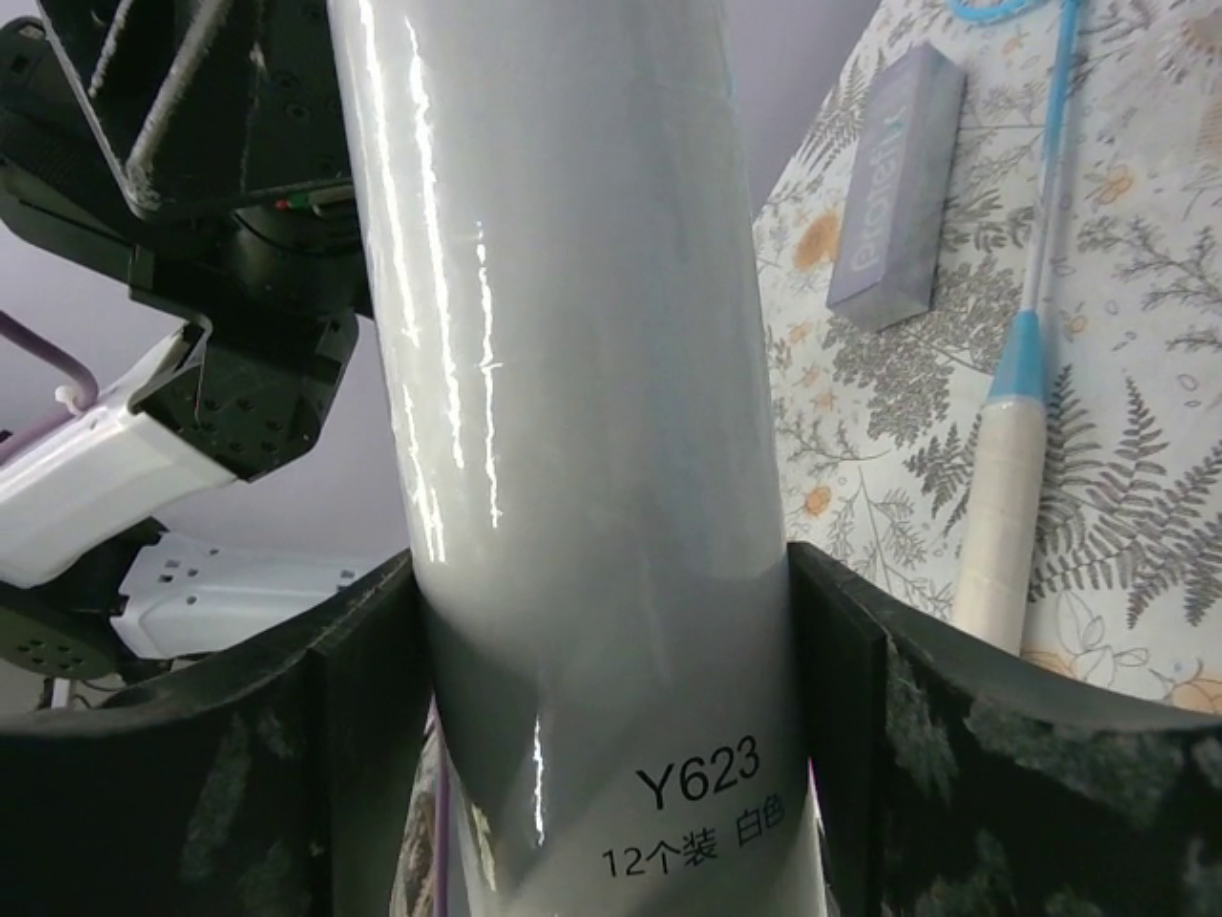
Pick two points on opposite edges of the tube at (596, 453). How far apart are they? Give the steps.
Actual size ≈ 5.7 cm
Edge pixels: (403, 480), (770, 430)
Size in pixels = sqrt((770 - 403)^2 + (480 - 430)^2) = 370 px
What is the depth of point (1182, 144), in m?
0.30
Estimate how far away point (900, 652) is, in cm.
8.9
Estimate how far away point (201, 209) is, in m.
0.15
